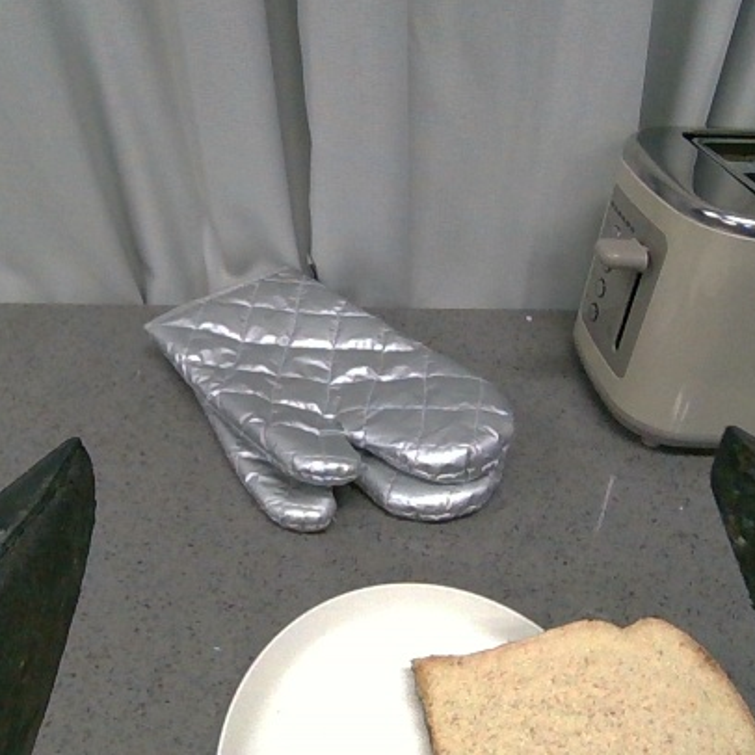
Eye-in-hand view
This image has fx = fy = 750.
To bring the fingertips to the plate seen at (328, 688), the gripper must move 0.3 inches to the left, 11.0 inches down and 5.9 inches forward.
To grasp the toaster, the jaws have to slide right.
The left/right displacement of the bread relative to the tool tip is 4.6 inches to the right.
In the wrist camera image, pointing straight at the bread requires the gripper to move down.
